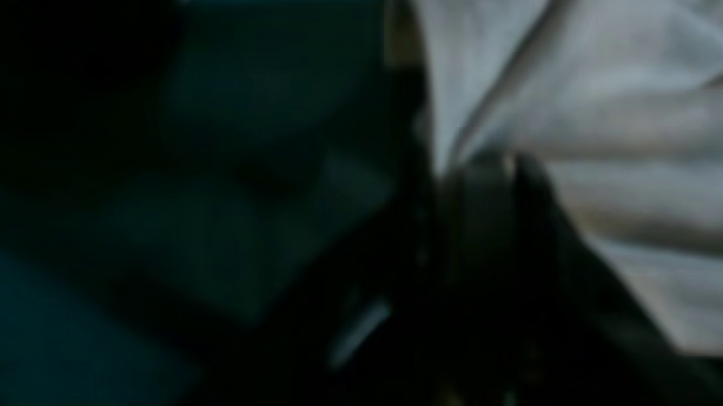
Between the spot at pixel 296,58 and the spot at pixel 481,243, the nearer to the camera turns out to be the spot at pixel 481,243.
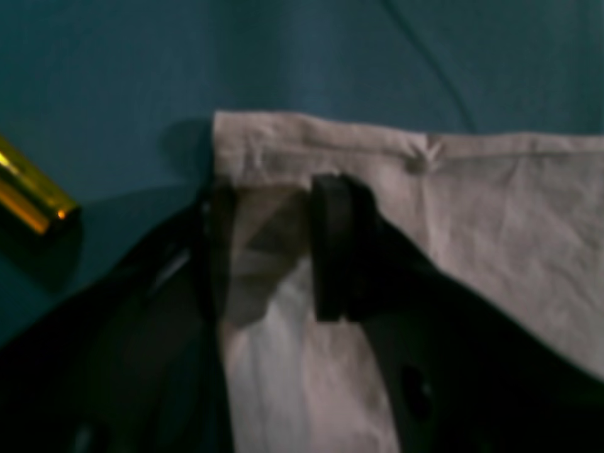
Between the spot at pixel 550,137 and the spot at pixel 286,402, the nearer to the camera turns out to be the spot at pixel 286,402.
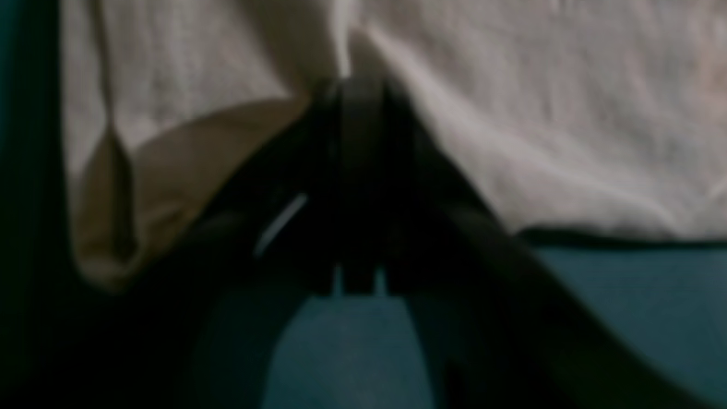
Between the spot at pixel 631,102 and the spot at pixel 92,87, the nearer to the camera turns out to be the spot at pixel 92,87.
